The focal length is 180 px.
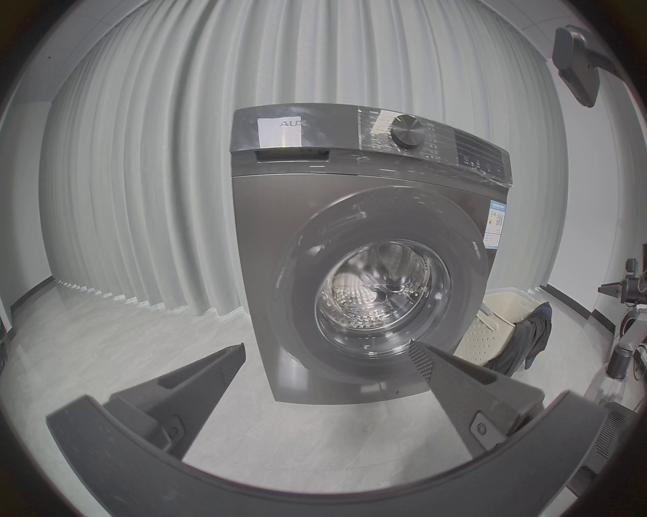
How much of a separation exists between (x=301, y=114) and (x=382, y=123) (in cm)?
13.1

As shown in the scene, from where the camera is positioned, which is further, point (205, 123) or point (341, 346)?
point (205, 123)

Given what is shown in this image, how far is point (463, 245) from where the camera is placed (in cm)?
27.6

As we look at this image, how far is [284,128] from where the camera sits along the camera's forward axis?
23.2 centimetres

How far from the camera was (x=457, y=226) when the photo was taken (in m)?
0.260

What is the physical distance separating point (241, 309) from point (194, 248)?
46.4 cm

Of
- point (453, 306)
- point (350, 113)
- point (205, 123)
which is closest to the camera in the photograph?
point (350, 113)

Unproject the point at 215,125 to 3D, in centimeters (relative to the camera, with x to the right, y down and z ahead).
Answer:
(-52.3, -64.9, 64.0)

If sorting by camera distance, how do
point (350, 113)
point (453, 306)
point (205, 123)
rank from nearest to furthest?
point (350, 113), point (453, 306), point (205, 123)

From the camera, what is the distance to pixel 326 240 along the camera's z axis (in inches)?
11.00

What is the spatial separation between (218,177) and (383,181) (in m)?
0.829

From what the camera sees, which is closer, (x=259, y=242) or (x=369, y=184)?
(x=369, y=184)

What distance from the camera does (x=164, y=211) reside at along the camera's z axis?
748mm

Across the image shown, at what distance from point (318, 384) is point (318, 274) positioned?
1.250 ft

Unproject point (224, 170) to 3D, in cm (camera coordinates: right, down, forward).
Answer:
(-47.2, -41.8, 71.8)

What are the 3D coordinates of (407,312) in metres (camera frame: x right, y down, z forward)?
(0.233, 0.152, 0.446)

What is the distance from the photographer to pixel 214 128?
2.119 ft

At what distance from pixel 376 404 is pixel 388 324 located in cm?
35.0

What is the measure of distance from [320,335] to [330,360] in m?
0.081

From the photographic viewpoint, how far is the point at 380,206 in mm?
258

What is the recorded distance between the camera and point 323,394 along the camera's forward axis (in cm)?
47.9

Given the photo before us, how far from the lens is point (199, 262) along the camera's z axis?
2.870 feet

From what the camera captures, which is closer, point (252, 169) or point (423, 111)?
point (252, 169)
